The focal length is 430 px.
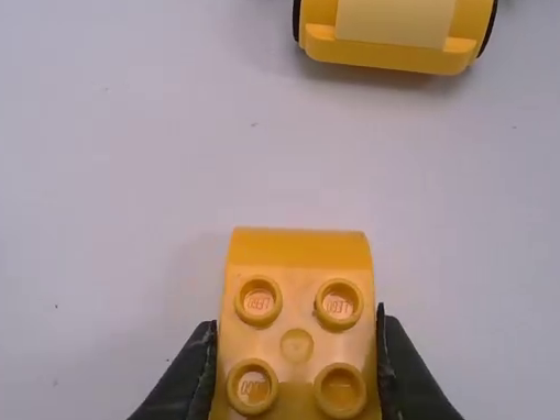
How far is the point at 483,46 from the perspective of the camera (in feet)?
0.433

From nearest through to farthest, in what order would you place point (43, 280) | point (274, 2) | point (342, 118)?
point (43, 280)
point (342, 118)
point (274, 2)

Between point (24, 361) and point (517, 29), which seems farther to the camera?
point (517, 29)

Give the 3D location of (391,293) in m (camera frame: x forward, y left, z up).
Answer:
(0.111, -0.029, -0.021)

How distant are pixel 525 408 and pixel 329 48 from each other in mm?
108

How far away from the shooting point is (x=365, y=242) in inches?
4.02

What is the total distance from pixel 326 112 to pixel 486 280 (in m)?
0.069

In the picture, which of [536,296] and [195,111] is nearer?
[536,296]

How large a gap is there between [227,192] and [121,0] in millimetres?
102

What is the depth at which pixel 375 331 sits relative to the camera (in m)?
0.090

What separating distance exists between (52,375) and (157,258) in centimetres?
3.7

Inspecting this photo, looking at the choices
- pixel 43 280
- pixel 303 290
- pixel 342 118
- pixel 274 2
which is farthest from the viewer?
pixel 274 2

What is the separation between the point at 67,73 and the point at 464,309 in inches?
5.88

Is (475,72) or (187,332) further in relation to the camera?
(475,72)

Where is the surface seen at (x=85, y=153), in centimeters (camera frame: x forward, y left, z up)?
(13.4, 6.2, 1.8)

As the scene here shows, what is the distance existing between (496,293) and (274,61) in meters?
0.102

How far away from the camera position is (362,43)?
0.127 meters

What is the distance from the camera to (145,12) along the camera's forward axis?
165 millimetres

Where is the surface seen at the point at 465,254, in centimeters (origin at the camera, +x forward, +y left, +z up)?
(11.5, -5.0, -1.2)

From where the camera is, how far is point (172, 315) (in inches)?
4.35

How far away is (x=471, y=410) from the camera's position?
9.9cm

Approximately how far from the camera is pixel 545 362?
0.102 meters

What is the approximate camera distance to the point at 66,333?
10.9 cm
